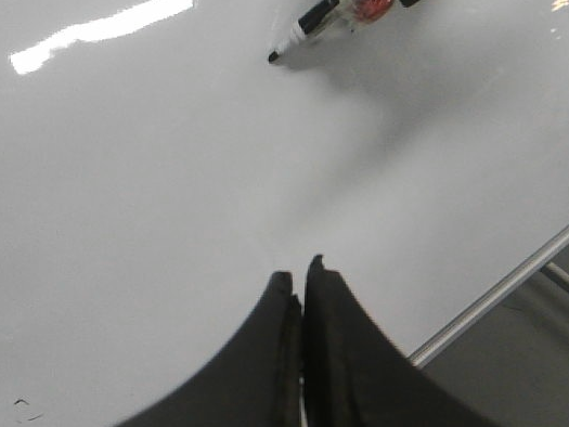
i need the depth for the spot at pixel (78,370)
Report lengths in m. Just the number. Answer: 0.327
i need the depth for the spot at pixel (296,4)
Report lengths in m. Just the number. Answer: 0.344
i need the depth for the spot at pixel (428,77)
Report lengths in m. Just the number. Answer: 0.394
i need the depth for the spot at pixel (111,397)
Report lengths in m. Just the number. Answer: 0.339
